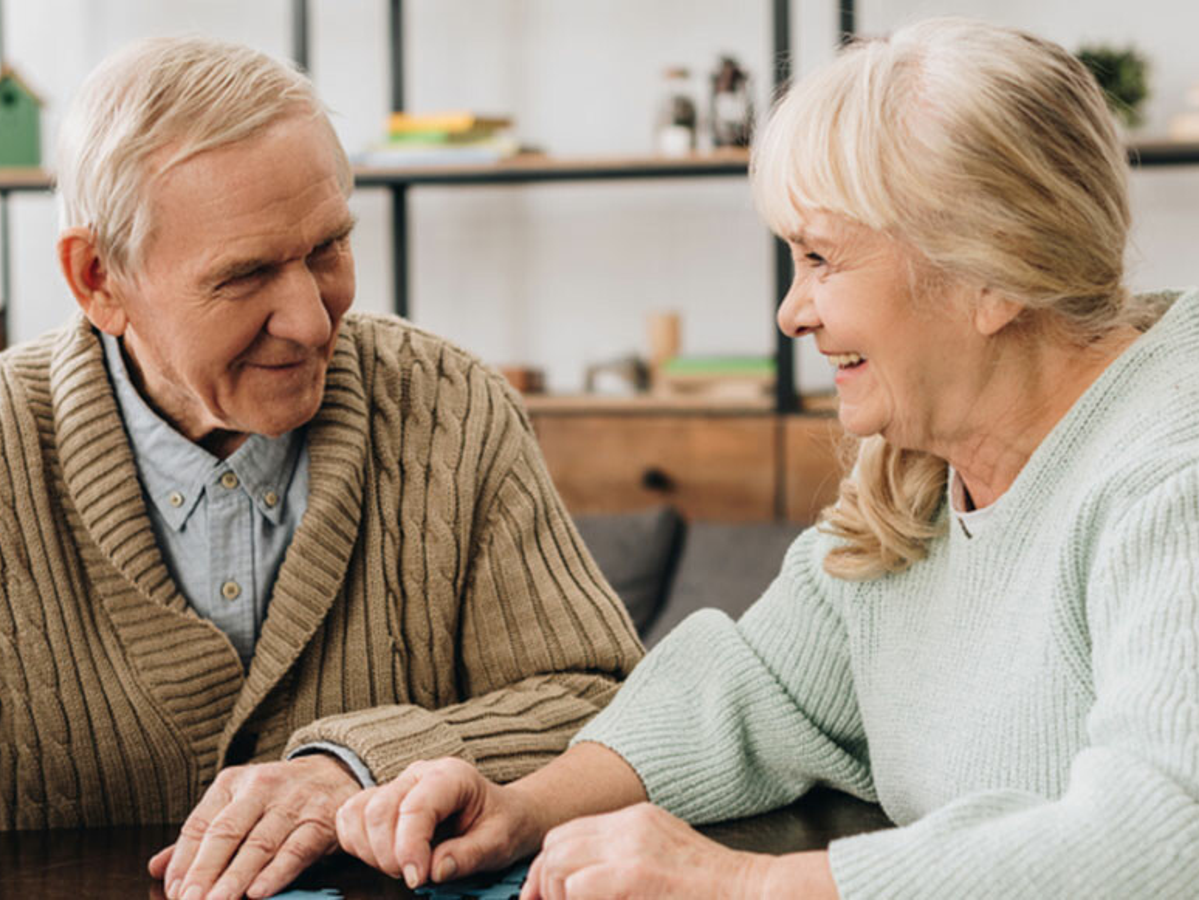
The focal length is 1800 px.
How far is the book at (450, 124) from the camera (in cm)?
370.7
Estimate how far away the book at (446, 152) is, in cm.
368.8
